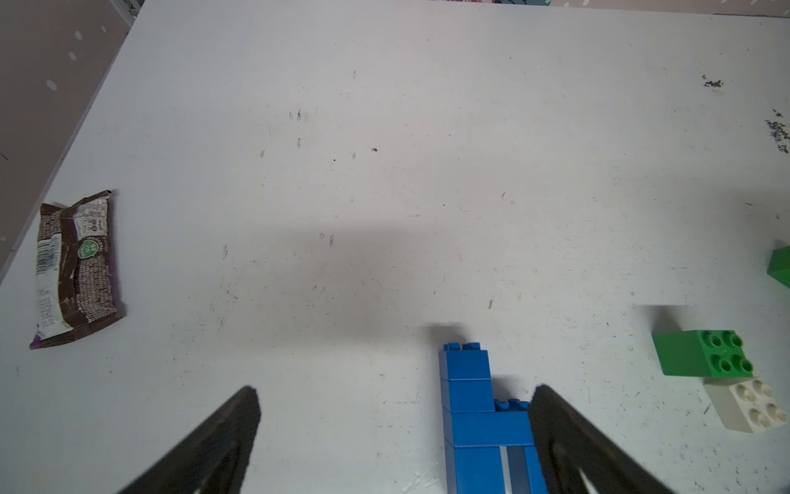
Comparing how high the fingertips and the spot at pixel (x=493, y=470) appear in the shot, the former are higher.
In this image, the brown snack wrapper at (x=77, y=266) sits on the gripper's left.
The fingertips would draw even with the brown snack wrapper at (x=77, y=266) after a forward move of 0.14 m.
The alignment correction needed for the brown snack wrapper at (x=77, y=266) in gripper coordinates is 0.27 m left and 0.04 m down.
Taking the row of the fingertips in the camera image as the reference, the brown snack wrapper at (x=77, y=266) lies above it.
